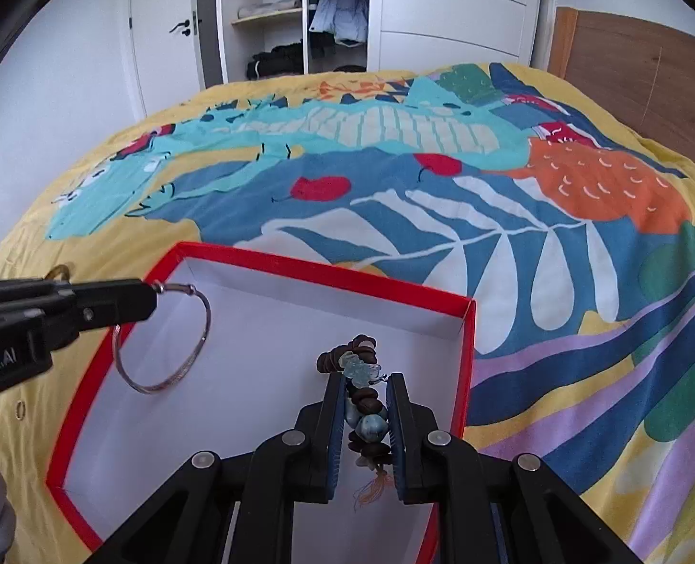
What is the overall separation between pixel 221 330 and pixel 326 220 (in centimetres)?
11.1

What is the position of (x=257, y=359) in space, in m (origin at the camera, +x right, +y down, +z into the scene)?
(-0.054, 0.045, 0.166)

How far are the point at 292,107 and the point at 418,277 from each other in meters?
0.54

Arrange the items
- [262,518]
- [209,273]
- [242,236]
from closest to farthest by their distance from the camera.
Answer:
[262,518] → [209,273] → [242,236]

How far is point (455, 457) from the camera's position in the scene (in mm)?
64

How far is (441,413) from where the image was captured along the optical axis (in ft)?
0.44

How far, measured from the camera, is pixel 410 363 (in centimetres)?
15.7

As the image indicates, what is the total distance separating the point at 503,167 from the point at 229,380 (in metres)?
0.38

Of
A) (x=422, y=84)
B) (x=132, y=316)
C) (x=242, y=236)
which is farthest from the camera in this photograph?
(x=422, y=84)

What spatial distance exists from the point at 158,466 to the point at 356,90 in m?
0.78

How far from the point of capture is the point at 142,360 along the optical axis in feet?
0.55

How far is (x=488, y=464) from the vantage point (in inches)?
2.53

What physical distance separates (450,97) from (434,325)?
68.1cm

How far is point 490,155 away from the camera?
344mm

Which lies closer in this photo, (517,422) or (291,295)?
(517,422)

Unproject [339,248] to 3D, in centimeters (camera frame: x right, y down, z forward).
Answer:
(-0.6, -2.3, 20.7)

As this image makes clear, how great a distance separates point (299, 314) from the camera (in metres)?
0.18

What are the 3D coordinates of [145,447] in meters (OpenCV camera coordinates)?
(-0.126, 0.097, 0.128)

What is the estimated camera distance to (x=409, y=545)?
0.09m

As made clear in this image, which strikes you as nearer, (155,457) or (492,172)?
(155,457)

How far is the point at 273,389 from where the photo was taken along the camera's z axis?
15.4cm

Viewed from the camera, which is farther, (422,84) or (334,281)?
(422,84)

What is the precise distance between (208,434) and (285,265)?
4.26 inches
